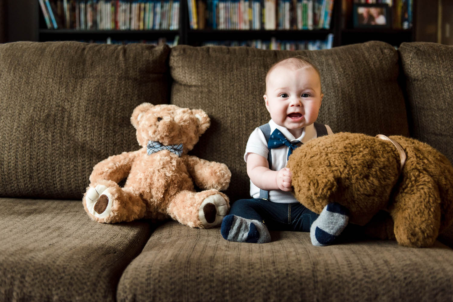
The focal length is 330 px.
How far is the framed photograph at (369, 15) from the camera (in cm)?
254.9
